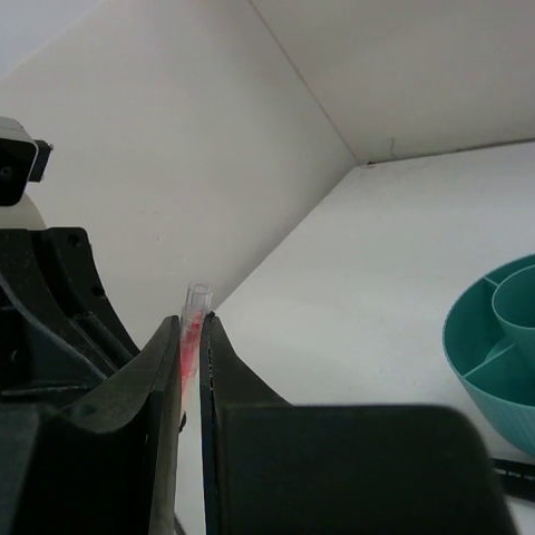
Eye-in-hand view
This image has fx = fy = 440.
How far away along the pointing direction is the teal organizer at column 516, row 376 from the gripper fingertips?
approx. 5.7 cm
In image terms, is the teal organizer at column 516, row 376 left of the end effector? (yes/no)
no
